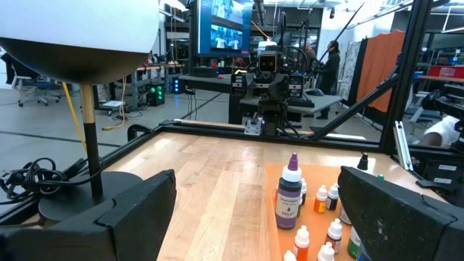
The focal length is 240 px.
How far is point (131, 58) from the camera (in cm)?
30.6
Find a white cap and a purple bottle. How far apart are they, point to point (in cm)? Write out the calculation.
White cap: pixel (336, 225), depth ≈ 31.6 cm
Purple bottle: pixel (288, 191), depth ≈ 34.8 cm
Offset across the image ≈ 6.9 cm
Depth offset = 34.8 − 31.6 = 3.2 cm
Straight-line distance = √(offset across the image² + depth offset²) = √(6.9² + 3.2²) = 7.6 cm
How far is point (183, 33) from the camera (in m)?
4.312
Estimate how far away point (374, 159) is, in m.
0.658
